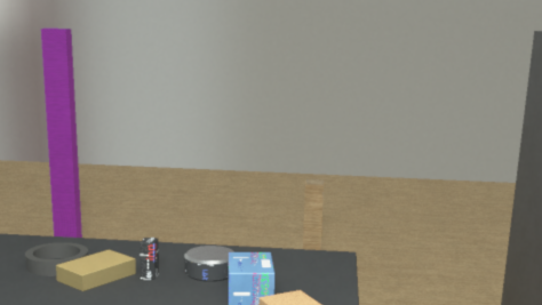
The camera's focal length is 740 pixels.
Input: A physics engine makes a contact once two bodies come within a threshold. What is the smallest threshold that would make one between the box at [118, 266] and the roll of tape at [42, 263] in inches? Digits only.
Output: 0.4
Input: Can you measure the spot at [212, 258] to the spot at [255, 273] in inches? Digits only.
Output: 5.1
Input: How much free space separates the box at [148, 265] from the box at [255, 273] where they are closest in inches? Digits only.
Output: 4.6
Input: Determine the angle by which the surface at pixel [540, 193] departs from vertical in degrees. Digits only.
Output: 0
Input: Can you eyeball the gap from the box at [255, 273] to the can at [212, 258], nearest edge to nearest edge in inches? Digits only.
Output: 0.4
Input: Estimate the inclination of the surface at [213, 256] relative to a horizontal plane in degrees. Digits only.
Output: 2
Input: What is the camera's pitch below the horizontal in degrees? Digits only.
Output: 11
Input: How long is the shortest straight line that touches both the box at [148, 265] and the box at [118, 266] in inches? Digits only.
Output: 0.5
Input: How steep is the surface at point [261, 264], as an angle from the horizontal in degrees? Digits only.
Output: 0
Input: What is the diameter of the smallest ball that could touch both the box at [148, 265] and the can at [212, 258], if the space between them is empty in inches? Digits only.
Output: 1.6
